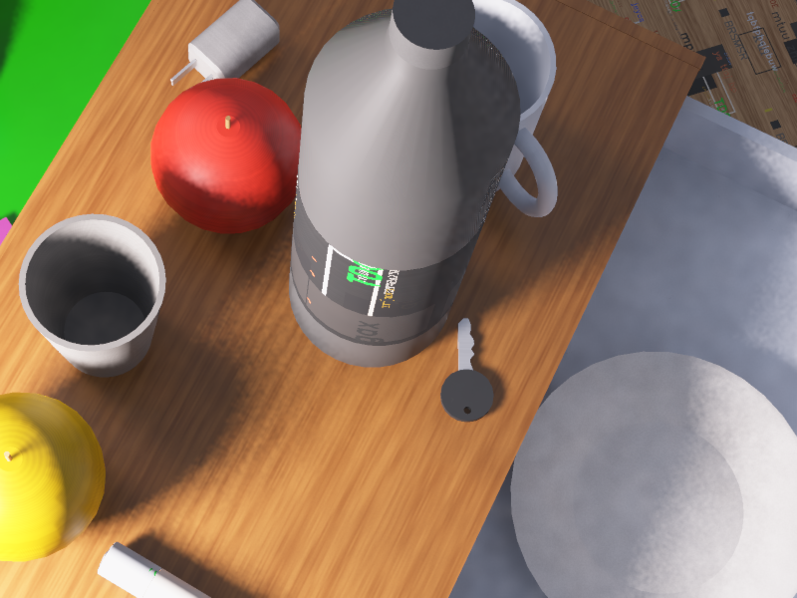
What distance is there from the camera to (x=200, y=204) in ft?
2.77

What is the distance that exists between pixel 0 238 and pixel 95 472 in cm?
54.9

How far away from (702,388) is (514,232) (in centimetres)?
15.0

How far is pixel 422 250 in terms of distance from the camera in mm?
713

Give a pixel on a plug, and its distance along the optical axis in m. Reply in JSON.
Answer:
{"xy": [232, 43], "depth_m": 0.905}

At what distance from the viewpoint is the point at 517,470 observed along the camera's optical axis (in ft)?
3.05

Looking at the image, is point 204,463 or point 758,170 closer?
point 204,463

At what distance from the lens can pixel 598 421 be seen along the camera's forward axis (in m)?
0.95

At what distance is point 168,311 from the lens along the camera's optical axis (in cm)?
88.0

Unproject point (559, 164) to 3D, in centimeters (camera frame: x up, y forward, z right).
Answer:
(7.4, 92.7, 8.9)

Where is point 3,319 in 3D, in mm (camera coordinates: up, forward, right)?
(-11, 871, -206)

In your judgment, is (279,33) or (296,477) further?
(279,33)

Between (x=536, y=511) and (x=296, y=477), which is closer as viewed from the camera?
(x=296, y=477)

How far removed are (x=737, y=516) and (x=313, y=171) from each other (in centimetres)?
38.9

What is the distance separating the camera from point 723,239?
100.7 cm

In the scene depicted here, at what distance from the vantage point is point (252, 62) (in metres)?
0.92

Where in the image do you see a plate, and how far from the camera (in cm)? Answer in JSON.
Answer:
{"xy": [658, 484], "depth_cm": 95.1}

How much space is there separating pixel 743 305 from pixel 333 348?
27.3 cm

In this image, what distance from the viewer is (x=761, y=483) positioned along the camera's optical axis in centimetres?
95.1
